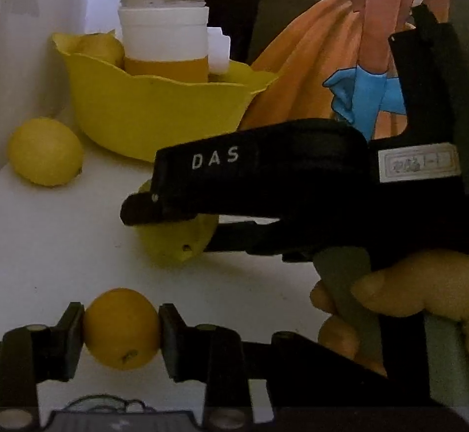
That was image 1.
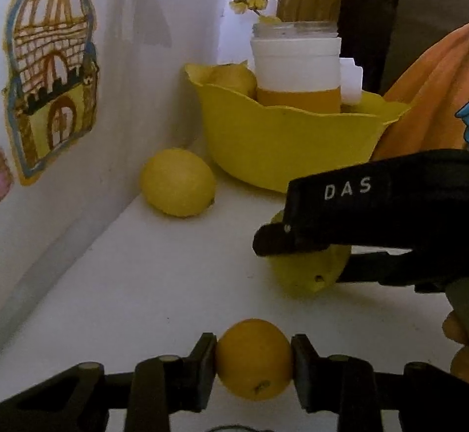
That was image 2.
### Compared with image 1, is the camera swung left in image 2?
yes

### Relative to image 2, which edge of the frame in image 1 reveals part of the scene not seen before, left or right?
right

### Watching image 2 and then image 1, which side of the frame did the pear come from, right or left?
right

